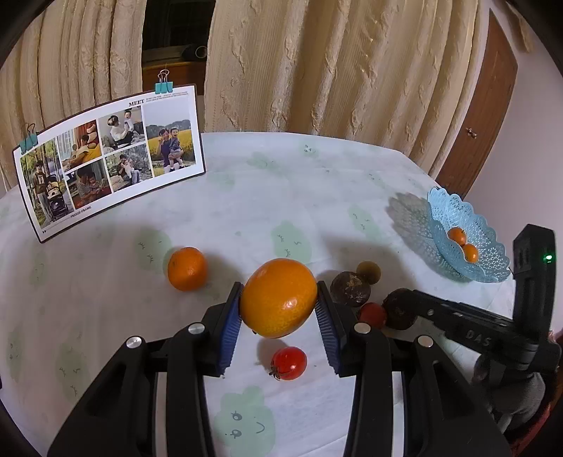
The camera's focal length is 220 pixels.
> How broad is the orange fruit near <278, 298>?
3.4 cm
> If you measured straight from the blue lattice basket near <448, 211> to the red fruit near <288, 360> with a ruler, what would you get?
40.7 cm
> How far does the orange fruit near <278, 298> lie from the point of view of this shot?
9.3 cm
